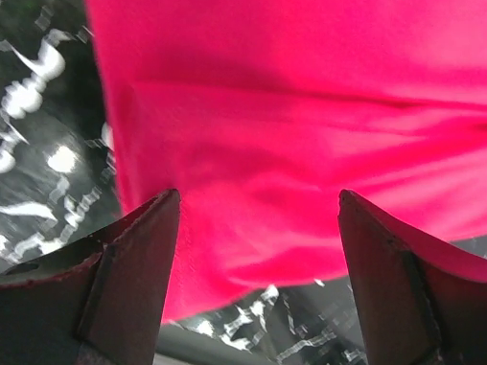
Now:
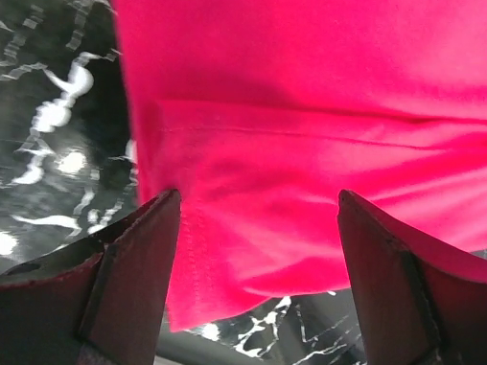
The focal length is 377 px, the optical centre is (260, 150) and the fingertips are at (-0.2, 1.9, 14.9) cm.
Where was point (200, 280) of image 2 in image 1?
[184, 271]
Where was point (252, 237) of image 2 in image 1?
[237, 226]
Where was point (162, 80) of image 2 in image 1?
[139, 63]
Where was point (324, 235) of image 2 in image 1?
[310, 223]
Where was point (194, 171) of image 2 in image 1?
[175, 158]
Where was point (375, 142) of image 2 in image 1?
[360, 127]
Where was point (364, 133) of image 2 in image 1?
[349, 118]
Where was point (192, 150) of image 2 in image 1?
[172, 136]
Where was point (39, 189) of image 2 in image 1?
[12, 177]
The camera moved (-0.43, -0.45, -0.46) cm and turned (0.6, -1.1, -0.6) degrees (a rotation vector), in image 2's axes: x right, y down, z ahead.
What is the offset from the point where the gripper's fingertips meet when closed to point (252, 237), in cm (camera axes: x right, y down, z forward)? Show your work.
Same point in image 1: (237, 226)
Lens distortion: small
Without the rotation = (237, 226) rotated by (-0.6, 1.1, 0.6) degrees = (243, 230)
Shift in x = 243 − 252 = -9 px, too small to triangulate
Estimated depth ≈ 17.8 cm
Right of the camera = (x − centre x) × depth ÷ focal length = (252 − 260) × 17.8 ÷ 377 = -0.4 cm
Down from the camera = (y − centre y) × depth ÷ focal length = (237 − 150) × 17.8 ÷ 377 = 4.1 cm
From the fingertips = (right, down, depth) − fingertips = (-0.4, 4.1, 17.8) − (-0.2, 1.9, 14.9) = (-0.2, 2.2, 2.9) cm
Would closing now pinch that exact spot? no
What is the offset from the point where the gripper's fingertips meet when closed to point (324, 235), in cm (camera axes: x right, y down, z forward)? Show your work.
Same point in image 1: (310, 223)
Lens distortion: small
Without the rotation = (310, 223) rotated by (-0.6, 1.1, 0.6) degrees = (317, 228)
Shift in x = 317 − 324 = -7 px, too small to triangulate
Estimated depth ≈ 19.0 cm
Right of the camera = (x − centre x) × depth ÷ focal length = (324 − 260) × 19.0 ÷ 377 = 3.2 cm
Down from the camera = (y − centre y) × depth ÷ focal length = (235 − 150) × 19.0 ÷ 377 = 4.3 cm
From the fingertips = (right, down, depth) − fingertips = (3.2, 4.3, 19.0) − (-0.2, 1.9, 14.9) = (3.4, 2.4, 4.1) cm
Would closing now pinch that exact spot? no
